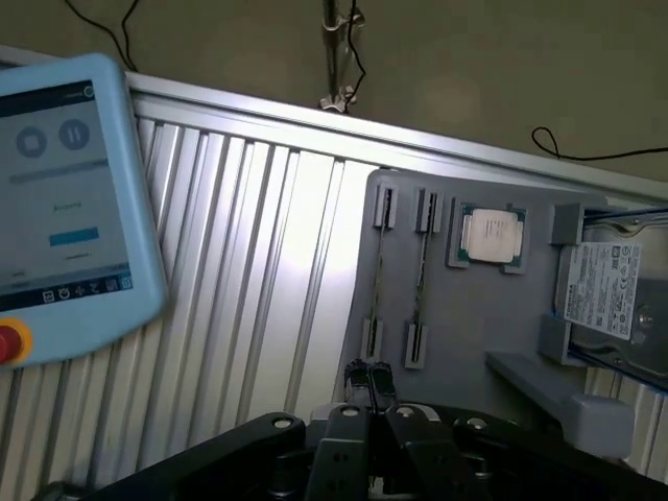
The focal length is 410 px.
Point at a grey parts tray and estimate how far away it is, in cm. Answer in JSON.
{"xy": [481, 307], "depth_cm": 34.4}
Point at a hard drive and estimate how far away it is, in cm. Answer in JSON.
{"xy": [611, 296], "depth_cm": 26.9}
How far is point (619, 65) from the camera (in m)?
1.192
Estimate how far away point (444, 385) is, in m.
0.343
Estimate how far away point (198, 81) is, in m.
1.183
